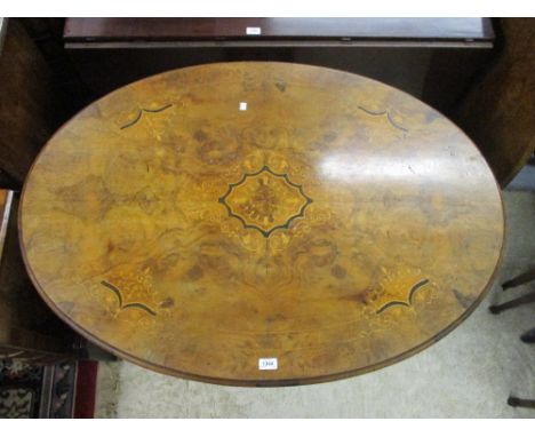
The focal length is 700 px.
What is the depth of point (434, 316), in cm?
156.5
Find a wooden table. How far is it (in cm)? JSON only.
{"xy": [260, 224], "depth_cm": 165.9}
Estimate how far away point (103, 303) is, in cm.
156.3
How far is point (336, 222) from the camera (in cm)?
166.8
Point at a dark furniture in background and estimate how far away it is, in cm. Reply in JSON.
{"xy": [287, 39], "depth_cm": 207.3}
